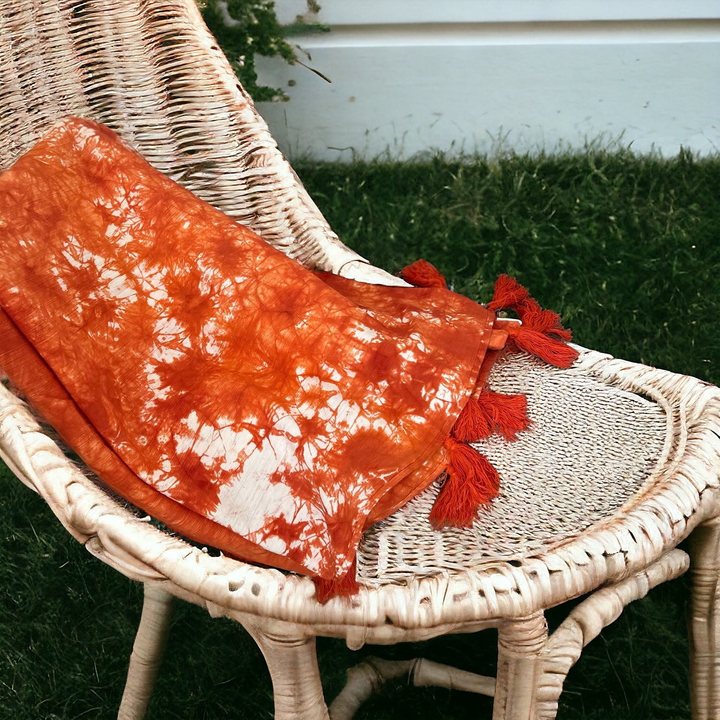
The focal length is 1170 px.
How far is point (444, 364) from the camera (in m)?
1.294
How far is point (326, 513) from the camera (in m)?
1.122
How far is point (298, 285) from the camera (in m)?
1.330
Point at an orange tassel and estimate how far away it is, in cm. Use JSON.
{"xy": [464, 487], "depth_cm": 118.1}
